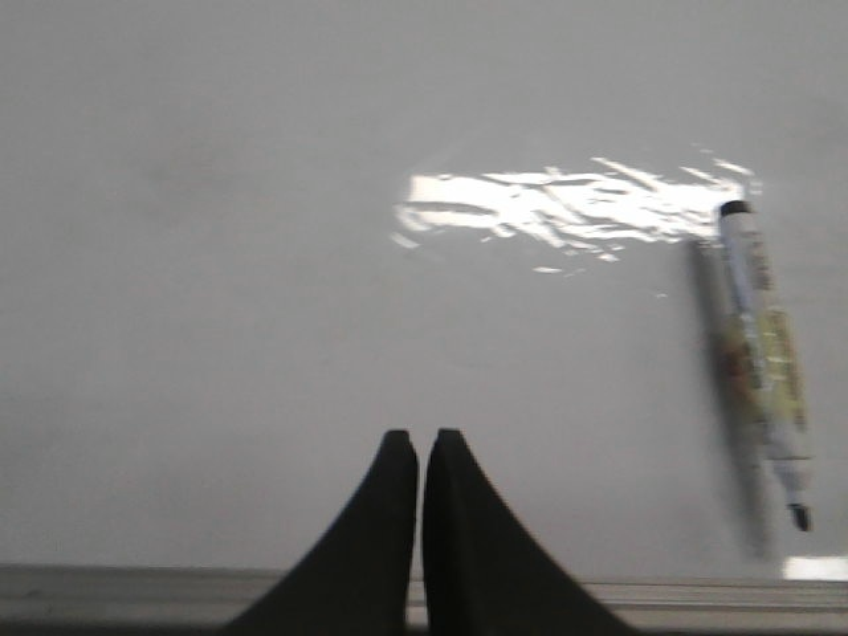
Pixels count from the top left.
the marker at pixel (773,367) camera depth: 24.2 centimetres
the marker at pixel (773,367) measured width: 1.8 centimetres
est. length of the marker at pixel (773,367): 12.9 centimetres
